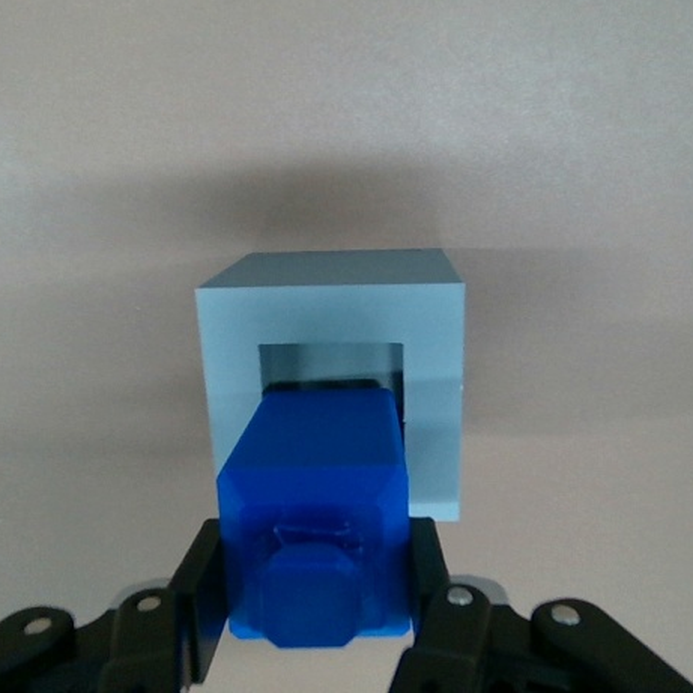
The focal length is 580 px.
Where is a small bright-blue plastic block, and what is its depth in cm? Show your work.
Location: (314, 519)
Edges: (219, 521), (408, 515)
Size in pixels = √((408 - 219)² + (521 - 515)²) = 189 px
Physical size ≈ 4.4 cm
Distance from the camera = focal length × physical size / size in pixels = 580 × 4.4 / 189 = 13.5 cm
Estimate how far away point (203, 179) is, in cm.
26.2
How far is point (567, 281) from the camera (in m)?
0.267
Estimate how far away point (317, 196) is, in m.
0.261
